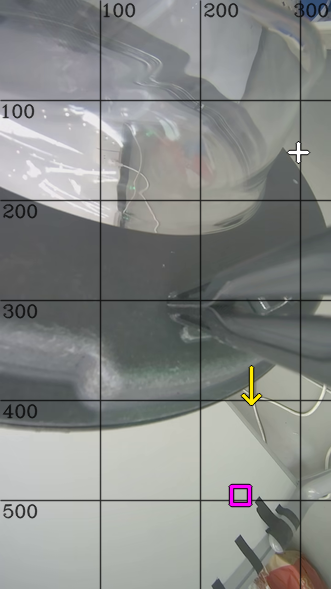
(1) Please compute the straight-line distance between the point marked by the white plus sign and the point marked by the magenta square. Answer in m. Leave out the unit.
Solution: 0.922
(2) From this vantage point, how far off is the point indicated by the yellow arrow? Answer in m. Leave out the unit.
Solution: 0.846
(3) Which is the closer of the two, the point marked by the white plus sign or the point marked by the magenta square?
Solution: point marked by the white plus sign
